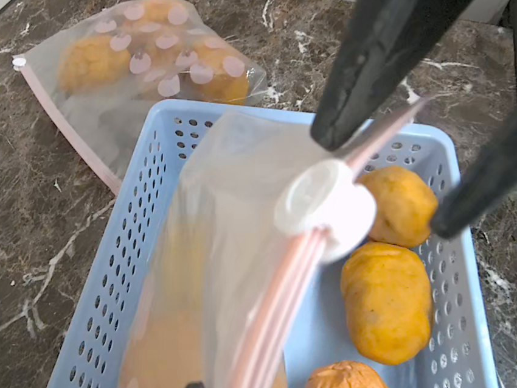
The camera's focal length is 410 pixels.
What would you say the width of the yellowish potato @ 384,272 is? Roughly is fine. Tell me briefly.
2 in, roughly.

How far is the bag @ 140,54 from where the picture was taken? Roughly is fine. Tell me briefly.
Roughly 18 in from the viewpoint.

